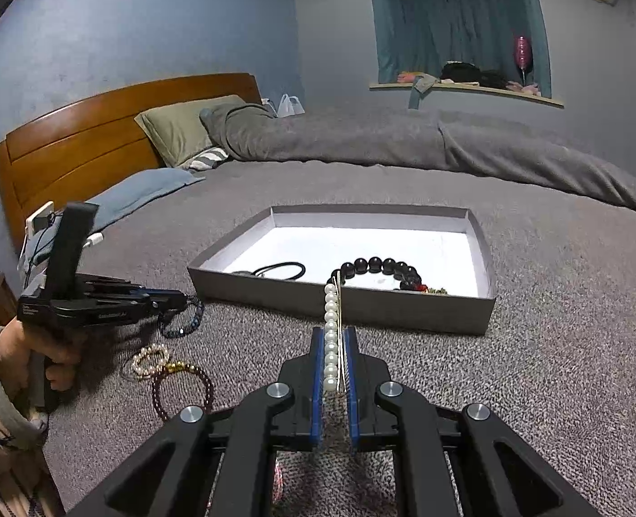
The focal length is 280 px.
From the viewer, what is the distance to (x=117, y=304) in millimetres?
187

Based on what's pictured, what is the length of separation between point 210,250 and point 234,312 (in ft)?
0.324

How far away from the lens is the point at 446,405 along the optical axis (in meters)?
0.136

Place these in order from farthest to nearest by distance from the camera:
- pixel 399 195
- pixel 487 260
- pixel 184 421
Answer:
pixel 399 195 → pixel 487 260 → pixel 184 421

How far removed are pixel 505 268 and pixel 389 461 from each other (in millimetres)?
238

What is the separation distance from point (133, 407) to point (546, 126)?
2.542 metres

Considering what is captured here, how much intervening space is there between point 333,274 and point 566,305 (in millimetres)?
237

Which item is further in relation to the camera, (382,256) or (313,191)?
(313,191)

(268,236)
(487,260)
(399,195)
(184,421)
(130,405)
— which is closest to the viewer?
(184,421)

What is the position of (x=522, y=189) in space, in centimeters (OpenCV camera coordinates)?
(45.3, -16.1, 48.6)

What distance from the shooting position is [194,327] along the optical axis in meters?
0.239

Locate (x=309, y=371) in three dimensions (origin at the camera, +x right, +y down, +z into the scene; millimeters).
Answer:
(-3, 37, 86)

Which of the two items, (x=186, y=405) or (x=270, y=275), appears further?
(x=270, y=275)

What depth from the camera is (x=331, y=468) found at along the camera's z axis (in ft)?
0.378

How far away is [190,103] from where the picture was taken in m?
1.221

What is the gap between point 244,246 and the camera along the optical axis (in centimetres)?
37.1

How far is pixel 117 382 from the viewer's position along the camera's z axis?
177mm

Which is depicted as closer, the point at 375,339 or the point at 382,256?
the point at 375,339

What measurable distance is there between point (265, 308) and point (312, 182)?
464mm

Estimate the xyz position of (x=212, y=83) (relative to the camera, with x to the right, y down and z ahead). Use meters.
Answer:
(-0.681, -1.115, 1.427)

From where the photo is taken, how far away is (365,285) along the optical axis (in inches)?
10.46

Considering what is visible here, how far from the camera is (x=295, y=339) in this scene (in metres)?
0.210

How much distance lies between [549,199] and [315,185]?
0.533m
